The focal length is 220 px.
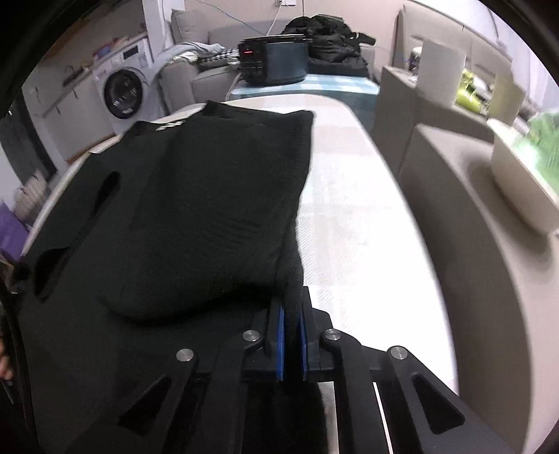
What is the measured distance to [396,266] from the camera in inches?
5.76

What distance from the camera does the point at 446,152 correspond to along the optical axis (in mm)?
145

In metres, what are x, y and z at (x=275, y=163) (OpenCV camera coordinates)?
(-0.011, -0.066, 0.182)

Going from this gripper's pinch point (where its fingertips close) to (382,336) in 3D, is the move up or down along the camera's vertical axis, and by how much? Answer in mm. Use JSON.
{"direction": "down", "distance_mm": 26}

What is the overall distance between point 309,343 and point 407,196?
19.7 cm

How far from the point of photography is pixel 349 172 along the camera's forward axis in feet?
0.677

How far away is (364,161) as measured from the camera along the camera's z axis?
0.709 ft

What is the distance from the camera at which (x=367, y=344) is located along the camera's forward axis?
115 mm

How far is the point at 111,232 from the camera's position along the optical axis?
6.20 inches

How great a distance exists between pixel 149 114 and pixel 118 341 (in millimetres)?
2087

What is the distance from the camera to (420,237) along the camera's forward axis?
0.512 feet

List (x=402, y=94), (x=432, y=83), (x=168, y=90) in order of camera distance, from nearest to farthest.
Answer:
(x=432, y=83) < (x=402, y=94) < (x=168, y=90)

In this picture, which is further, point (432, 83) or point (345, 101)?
point (345, 101)

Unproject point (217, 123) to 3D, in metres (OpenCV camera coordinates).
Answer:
(-0.084, -0.140, 0.224)

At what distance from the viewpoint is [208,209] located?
0.152 metres

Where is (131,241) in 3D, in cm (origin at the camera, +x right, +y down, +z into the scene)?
(-13.2, 0.2, 14.8)

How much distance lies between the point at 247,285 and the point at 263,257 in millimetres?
19

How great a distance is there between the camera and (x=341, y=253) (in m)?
0.154

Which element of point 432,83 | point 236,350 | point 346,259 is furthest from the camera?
point 432,83

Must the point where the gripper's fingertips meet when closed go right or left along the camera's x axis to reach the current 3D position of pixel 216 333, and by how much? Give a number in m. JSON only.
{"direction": "left", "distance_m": 0.041}

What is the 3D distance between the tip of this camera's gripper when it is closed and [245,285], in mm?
31

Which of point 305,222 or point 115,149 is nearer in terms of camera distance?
point 305,222

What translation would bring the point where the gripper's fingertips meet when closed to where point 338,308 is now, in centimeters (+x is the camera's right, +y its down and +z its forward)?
(3.1, 0.9, 0.0)

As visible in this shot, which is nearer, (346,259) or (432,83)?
(346,259)

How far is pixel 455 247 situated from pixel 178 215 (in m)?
0.224

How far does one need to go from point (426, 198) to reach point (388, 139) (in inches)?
15.97

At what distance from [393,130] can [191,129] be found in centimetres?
45.3
